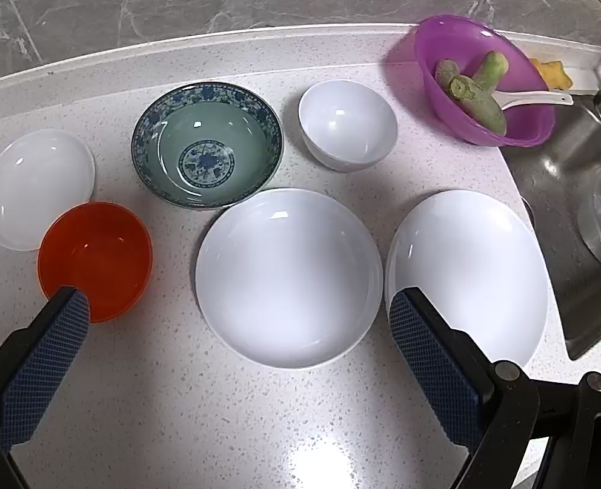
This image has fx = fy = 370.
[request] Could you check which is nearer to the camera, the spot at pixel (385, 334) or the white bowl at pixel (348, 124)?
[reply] The spot at pixel (385, 334) is nearer the lens.
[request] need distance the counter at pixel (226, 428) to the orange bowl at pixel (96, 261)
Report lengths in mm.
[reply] Roughly 205 mm.
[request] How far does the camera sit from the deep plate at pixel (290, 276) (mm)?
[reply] Roughly 360 mm.
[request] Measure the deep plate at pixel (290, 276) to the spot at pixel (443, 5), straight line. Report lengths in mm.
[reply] Best guess: 414 mm.
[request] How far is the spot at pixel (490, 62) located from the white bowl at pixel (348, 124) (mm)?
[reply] The distance is about 240 mm.
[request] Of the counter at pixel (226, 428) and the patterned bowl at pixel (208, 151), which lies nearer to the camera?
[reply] Looks like the counter.
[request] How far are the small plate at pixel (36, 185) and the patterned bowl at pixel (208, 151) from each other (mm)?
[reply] That's roughly 207 mm.
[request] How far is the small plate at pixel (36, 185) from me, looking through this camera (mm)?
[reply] 343 mm or so.
